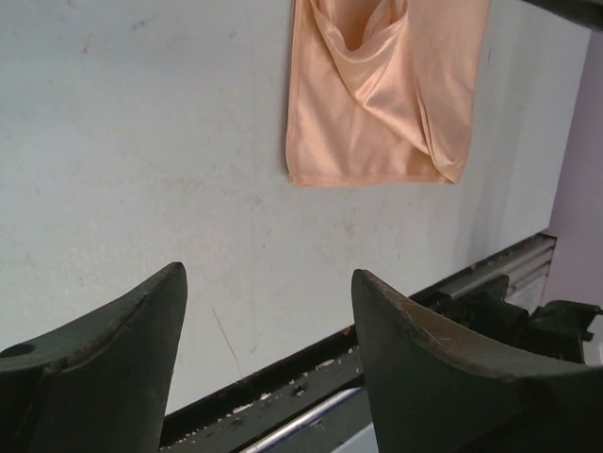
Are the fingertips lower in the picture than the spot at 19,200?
Yes.
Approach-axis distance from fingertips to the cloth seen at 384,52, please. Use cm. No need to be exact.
To be level with the cloth seen at 384,52, the gripper must still advance 25 cm.
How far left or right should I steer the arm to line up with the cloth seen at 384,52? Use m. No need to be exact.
The lateral move that lines the hand up with the cloth seen at 384,52 is 0.10 m to the right.
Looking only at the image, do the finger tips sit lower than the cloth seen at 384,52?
Yes.
